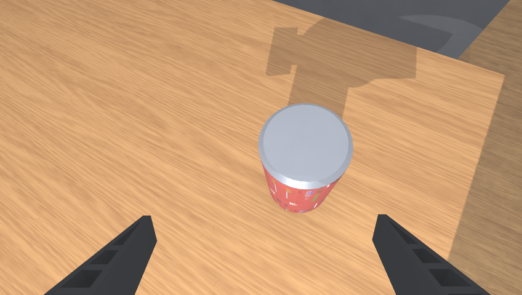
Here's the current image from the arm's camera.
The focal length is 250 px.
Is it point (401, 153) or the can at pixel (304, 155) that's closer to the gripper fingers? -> The can at pixel (304, 155).
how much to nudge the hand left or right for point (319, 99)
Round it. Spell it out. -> Right by seven centimetres.
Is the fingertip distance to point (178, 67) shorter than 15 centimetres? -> No.
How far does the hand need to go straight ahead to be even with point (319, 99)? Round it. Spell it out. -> Twenty-three centimetres.
